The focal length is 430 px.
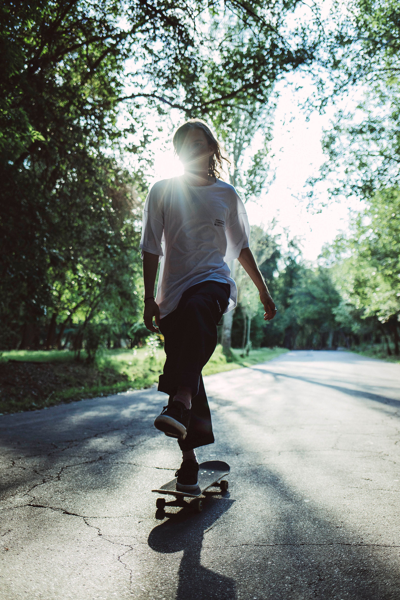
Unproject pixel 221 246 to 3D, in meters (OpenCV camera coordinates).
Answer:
(0.14, -0.35, 2.83)

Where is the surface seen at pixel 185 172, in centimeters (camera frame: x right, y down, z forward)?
(-10, -86, 292)

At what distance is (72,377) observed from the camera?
34.5 ft

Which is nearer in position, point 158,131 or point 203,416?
point 203,416

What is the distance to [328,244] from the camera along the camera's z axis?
49787 millimetres

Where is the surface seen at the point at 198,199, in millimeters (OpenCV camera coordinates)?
(-7, -653, 2787)

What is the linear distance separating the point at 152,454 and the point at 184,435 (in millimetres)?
1822

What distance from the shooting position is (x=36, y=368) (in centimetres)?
1058

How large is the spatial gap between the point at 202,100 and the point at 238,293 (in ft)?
52.5

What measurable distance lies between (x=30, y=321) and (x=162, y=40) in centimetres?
575

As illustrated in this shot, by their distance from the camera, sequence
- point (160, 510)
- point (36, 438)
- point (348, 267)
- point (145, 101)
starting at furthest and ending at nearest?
point (348, 267) → point (145, 101) → point (36, 438) → point (160, 510)

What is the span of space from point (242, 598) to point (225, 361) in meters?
18.7

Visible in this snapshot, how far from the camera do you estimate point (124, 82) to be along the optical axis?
9.17 metres

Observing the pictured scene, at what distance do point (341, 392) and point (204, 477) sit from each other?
7.11 m

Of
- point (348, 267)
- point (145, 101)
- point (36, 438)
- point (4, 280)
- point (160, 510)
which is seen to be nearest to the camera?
point (160, 510)

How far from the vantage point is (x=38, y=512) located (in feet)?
7.99

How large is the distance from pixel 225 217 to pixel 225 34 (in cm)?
732

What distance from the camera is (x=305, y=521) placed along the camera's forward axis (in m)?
2.36

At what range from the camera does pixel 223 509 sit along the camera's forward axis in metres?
2.58

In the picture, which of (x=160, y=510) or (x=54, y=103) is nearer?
(x=160, y=510)

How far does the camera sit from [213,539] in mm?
2143

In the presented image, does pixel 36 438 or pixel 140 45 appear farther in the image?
pixel 140 45

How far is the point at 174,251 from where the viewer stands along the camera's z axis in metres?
2.76
